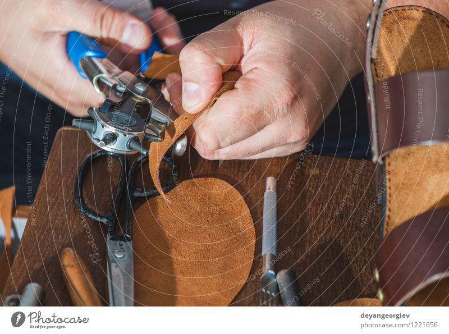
A grasp on the oval leather cutout near (192, 245) requires a jaw opening of about 10.9 cm.
The scissors near (111, 221) is roughly 7.8 cm across.
The physical width of the wooden handle tool near (78, 279) comes out to 2.1 cm.
In this image, the depth of the wooden handle tool near (78, 279) is roughly 49.7 cm.
